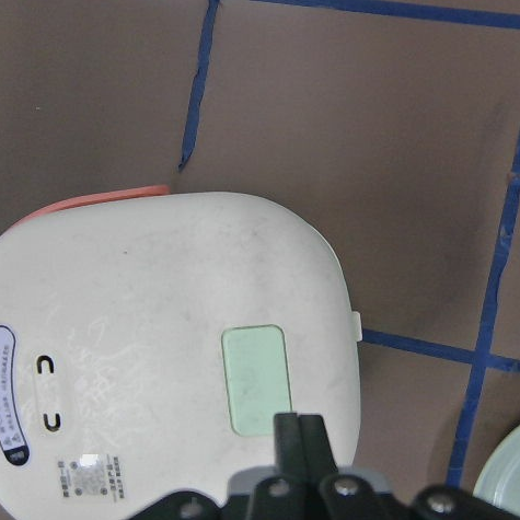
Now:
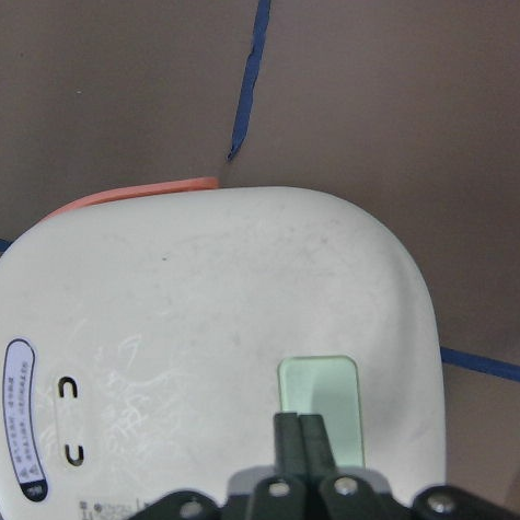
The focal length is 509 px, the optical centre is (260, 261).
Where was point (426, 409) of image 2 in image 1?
[339, 365]
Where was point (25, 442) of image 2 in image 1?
[8, 414]
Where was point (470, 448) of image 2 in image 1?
[398, 417]
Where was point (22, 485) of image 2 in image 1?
[6, 452]
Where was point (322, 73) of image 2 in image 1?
[260, 93]
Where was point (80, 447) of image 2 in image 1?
[57, 414]
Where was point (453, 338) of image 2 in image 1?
[380, 322]
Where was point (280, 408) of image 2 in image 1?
[224, 371]
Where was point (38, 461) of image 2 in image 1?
[20, 430]
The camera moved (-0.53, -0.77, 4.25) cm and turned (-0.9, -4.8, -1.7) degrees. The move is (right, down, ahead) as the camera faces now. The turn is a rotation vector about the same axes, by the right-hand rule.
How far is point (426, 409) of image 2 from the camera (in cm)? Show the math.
Match in image 1: (339, 365)
Lens distortion: small
Without the rotation = (339, 365) rotated by (0.9, 4.8, 1.7) degrees = (380, 361)
Parallax in y = 361 − 409 = -48 px
Pixels from centre = 361 − 261 = 100 px
Depth = (focal length × move down − pixels from centre × move ahead) / parallax = (509 × (-0.77) − 100 × 4.25) / (-48) = (-391.93 − 425) / (-48) = -816.93 / (-48) = 17.0 cm
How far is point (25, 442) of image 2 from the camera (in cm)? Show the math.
Match in image 1: (8, 414)
Lens distortion: small
Without the rotation = (8, 414) rotated by (0.9, 4.8, 1.7) degrees = (56, 393)
Parallax in y = 393 − 442 = -49 px
Pixels from centre = 393 − 261 = 132 px
Depth = (focal length × move down − pixels from centre × move ahead) / parallax = (509 × (-0.77) − 132 × 4.25) / (-49) = (-391.93 − 561) / (-49) = -952.93 / (-49) = 19.4 cm
